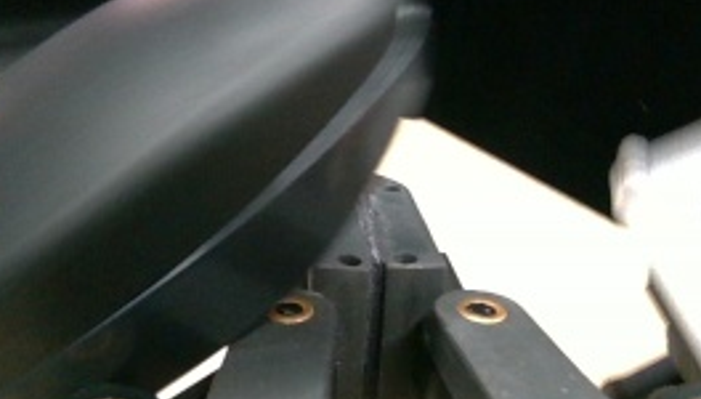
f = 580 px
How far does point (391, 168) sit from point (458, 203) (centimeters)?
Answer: 5.3 centimeters
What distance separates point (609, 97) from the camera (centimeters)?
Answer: 94.3 centimeters
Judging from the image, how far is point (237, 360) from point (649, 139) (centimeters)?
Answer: 97.8 centimeters
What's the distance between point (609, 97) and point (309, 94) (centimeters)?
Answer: 97.7 centimeters
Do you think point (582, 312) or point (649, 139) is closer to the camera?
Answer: Point (582, 312)
